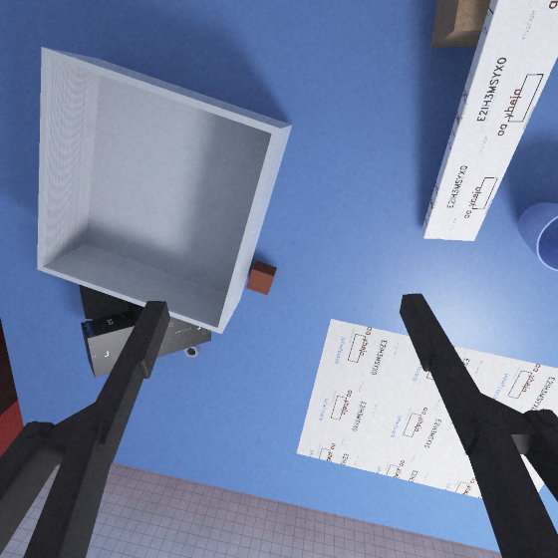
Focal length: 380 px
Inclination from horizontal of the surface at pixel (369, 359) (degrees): 0 deg
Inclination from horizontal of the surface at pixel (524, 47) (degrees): 25 deg
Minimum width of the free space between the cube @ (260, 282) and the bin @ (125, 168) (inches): 0.2 inches
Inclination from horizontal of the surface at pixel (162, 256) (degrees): 0 deg
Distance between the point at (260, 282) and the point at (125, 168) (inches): 6.9 inches
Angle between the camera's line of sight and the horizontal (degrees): 64 deg
